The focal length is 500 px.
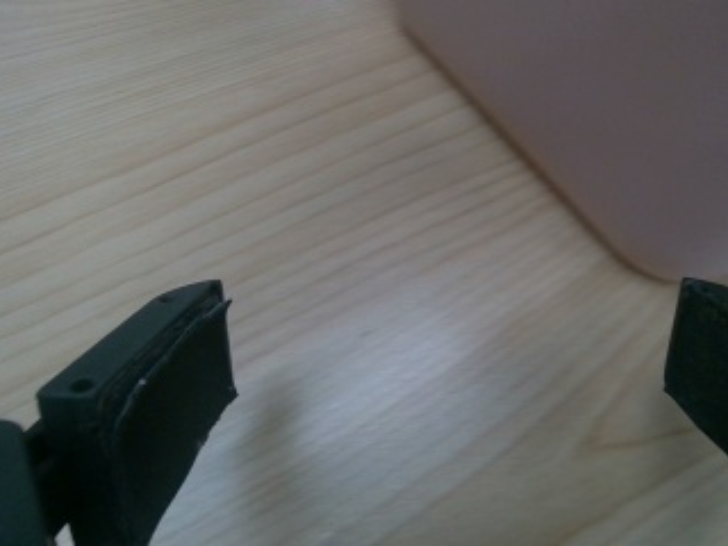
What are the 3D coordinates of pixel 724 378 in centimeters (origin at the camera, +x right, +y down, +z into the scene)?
(5.9, 1.7, 7.6)

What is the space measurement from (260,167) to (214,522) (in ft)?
0.324

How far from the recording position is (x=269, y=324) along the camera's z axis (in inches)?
5.18

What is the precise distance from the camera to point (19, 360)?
13.0 centimetres

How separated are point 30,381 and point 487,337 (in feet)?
0.378

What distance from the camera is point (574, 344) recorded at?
124mm

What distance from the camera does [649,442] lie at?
0.367 ft

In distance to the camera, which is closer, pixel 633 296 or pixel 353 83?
pixel 633 296

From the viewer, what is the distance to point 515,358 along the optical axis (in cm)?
12.3

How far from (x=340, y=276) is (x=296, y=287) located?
12mm

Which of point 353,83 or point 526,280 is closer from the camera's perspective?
point 526,280

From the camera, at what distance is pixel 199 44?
0.183 meters

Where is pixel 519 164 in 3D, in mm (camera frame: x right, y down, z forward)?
(49, -34, 152)

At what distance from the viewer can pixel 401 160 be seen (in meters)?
0.155

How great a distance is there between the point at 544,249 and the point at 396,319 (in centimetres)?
4.8

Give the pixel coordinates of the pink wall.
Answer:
(649, 117)

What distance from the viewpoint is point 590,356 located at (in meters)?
0.122

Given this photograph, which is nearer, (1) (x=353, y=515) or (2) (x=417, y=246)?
(1) (x=353, y=515)
